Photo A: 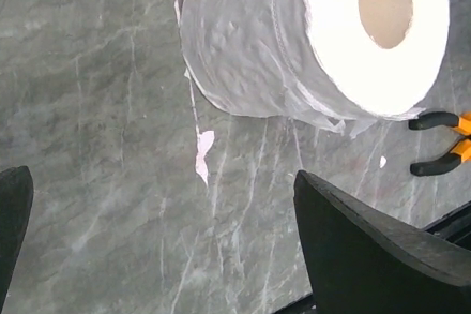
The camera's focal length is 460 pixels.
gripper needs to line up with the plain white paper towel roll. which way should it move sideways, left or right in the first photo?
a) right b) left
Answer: a
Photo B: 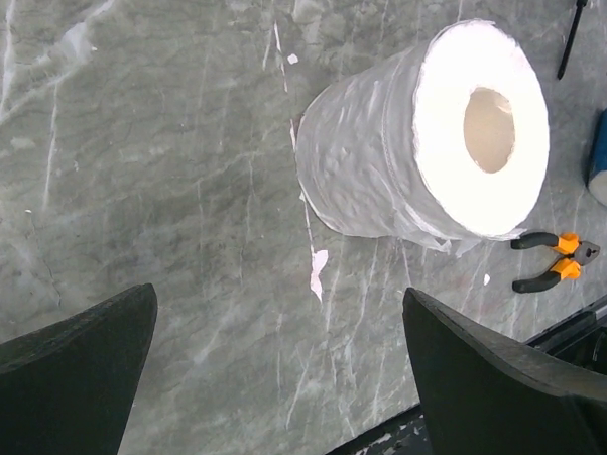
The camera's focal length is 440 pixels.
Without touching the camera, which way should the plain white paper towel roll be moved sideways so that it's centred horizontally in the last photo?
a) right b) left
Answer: b
